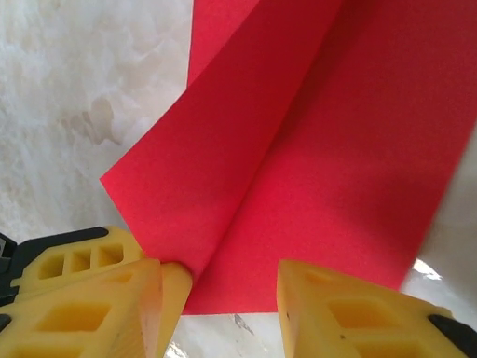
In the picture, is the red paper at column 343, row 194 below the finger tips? No.
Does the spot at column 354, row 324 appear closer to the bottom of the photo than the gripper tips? Yes.
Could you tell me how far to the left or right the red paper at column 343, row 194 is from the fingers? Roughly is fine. Right 4 centimeters.
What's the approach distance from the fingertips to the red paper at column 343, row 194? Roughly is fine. 2 centimeters.
